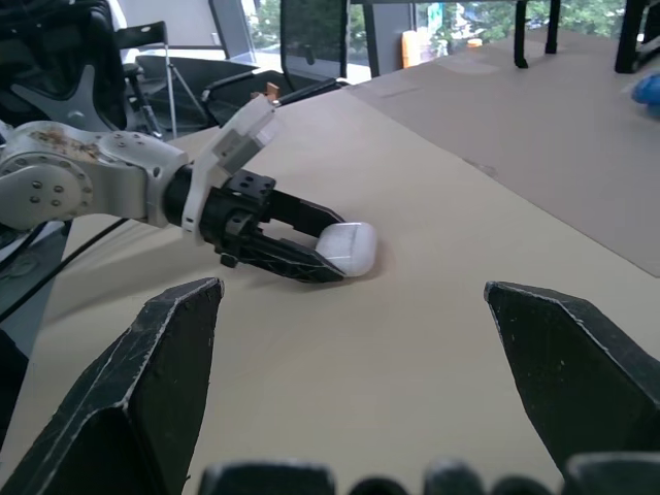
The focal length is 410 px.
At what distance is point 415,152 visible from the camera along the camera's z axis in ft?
1.37

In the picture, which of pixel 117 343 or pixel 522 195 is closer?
pixel 117 343

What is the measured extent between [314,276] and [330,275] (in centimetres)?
1.2

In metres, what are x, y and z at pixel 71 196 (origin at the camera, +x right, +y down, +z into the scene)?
(-0.177, -0.036, 0.270)

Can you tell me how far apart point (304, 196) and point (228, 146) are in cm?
12.8

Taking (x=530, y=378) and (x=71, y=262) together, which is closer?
(x=530, y=378)

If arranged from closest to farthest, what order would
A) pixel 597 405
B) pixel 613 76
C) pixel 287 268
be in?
pixel 597 405 → pixel 287 268 → pixel 613 76

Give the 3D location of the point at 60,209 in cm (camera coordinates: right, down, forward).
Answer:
(-18.6, -2.7, 27.2)

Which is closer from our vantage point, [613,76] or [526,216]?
[526,216]

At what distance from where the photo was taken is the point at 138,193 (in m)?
0.28

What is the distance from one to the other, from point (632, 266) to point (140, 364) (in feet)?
0.92

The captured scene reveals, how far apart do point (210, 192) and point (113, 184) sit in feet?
0.23

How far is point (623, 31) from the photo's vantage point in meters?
0.46

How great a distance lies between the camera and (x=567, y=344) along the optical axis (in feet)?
0.24

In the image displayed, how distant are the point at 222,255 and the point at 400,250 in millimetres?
130

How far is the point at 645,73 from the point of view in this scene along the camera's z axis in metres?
0.46

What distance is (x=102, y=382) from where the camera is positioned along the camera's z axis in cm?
6.0

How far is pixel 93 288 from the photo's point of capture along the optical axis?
332 mm

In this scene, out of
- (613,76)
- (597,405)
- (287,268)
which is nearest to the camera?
(597,405)

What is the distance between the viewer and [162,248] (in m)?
0.36

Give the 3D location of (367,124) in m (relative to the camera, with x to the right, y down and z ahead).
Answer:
(0.044, -0.156, 0.503)

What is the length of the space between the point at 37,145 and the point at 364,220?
23.8 cm

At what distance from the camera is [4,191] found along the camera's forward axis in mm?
254
